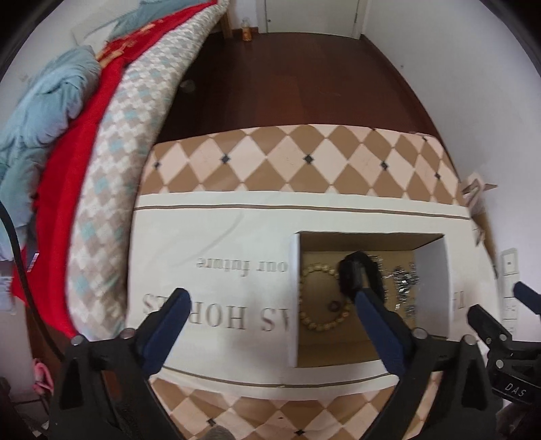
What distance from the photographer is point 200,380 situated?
7.87 inches

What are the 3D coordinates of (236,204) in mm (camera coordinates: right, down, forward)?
(-45, -32, 264)

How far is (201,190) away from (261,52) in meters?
1.461

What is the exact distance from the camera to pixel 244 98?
3.005 ft

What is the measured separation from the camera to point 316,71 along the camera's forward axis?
985 millimetres

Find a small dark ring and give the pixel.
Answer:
(334, 307)

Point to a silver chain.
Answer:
[404,281]

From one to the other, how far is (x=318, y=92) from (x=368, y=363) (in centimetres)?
115.9

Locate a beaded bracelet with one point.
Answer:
(321, 325)

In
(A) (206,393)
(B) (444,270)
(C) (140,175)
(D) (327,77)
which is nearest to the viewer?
(B) (444,270)

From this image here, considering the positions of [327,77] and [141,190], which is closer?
[141,190]

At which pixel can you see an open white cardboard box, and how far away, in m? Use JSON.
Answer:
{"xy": [293, 298], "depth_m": 0.163}

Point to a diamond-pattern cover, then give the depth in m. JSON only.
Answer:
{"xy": [304, 162], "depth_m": 0.278}

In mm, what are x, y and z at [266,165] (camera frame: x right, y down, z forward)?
(-7, -89, 279)

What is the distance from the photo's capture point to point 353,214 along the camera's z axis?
0.255 meters

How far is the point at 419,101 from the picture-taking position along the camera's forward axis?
0.820 m

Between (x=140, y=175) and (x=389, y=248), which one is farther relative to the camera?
(x=140, y=175)

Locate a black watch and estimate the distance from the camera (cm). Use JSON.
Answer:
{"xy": [352, 274], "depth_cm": 19.9}

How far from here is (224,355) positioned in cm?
21.1

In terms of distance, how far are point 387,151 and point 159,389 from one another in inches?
19.62

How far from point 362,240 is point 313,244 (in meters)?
0.051

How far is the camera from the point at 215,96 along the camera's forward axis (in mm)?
934

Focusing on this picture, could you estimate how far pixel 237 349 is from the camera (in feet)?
0.700
